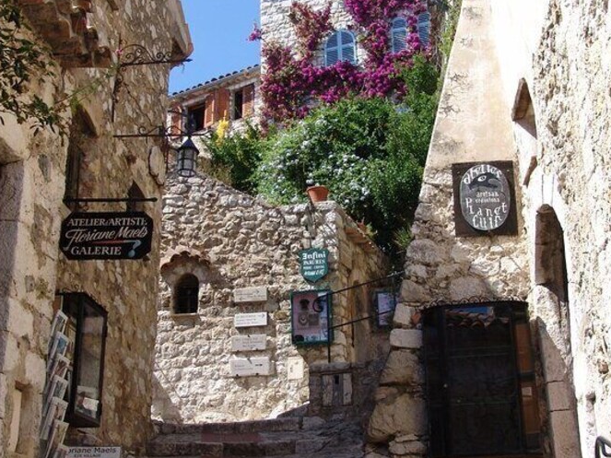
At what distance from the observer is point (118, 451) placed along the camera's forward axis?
593cm

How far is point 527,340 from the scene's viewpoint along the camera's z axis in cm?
740

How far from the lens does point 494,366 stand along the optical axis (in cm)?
738

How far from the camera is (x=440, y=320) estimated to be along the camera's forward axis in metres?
7.56

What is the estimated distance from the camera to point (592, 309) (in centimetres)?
547

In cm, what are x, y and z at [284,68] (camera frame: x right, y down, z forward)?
(-55, -418, 2383)

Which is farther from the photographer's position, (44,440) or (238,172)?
(238,172)

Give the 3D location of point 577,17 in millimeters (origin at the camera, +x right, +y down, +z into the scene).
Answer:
(1571, -1225, 5313)

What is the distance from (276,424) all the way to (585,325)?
4611 millimetres

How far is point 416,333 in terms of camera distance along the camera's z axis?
7837 millimetres

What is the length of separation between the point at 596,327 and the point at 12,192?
139 inches

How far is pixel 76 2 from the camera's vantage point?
5818 mm

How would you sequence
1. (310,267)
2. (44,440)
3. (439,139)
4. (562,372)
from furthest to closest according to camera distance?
(310,267)
(439,139)
(562,372)
(44,440)

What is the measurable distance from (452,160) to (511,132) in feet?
1.94

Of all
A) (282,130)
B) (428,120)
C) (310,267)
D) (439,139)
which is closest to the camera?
(439,139)

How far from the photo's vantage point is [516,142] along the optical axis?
8.30 m

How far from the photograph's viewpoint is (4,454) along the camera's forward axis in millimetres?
4969

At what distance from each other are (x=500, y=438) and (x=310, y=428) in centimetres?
281

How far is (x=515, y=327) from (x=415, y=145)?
33.4 ft

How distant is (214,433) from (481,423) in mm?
3234

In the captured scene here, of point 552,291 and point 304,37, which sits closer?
point 552,291

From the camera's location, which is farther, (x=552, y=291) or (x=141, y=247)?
(x=552, y=291)

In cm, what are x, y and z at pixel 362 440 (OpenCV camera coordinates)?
(55, 205, 882)
